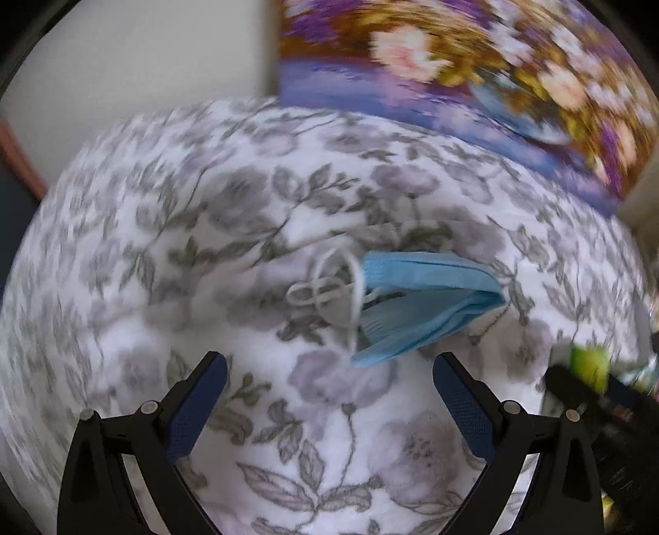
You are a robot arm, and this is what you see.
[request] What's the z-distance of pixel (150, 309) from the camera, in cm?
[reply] ~15.5 centimeters.
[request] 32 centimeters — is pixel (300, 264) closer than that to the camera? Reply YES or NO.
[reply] YES.
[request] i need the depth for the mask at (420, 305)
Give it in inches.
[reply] ~5.1 inches.
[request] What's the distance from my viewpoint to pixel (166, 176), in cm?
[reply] ~22.2 centimeters.
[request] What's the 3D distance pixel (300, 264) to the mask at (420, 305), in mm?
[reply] ~83 millimeters.
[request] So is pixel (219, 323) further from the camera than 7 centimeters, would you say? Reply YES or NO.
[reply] YES.
